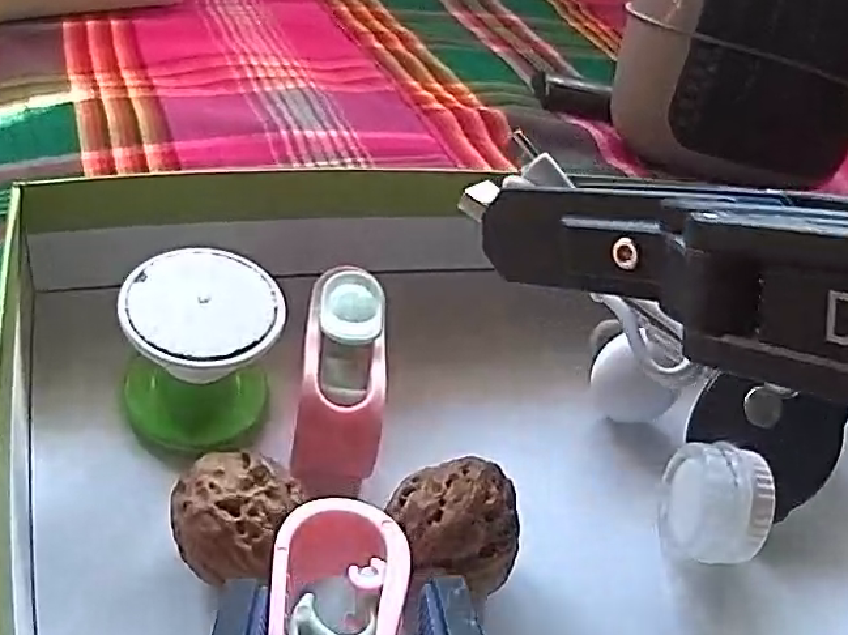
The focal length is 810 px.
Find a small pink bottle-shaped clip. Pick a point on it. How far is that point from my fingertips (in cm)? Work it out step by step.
Where the fingertips would meet: at (341, 607), depth: about 13.1 cm
Small pink bottle-shaped clip: at (337, 437), depth: about 16.5 cm
Ahead = object depth - fingertip depth = 16.5 - 13.1 = 3.4 cm
Right of the fingertips: about -0.1 cm
Down from the fingertips: about -2.7 cm
Straight-line distance = sqrt(ahead^2 + right^2 + down^2) = sqrt(3.4^2 + (-0.1)^2 + (-2.7)^2) = 4.3 cm
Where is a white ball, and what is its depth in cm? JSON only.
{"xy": [627, 396], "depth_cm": 19.3}
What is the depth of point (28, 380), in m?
0.176
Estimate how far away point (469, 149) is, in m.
0.281
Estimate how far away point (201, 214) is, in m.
0.193
